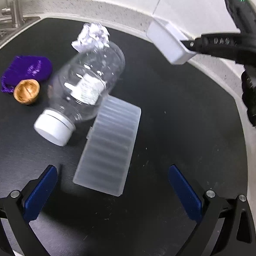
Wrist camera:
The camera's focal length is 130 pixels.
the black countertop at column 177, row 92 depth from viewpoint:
22.4 cm
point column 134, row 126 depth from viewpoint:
15.6 cm
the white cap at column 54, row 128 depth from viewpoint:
9.0 cm
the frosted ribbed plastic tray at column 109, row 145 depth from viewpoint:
14.0 cm
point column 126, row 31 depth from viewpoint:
27.9 cm
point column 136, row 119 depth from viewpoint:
16.0 cm
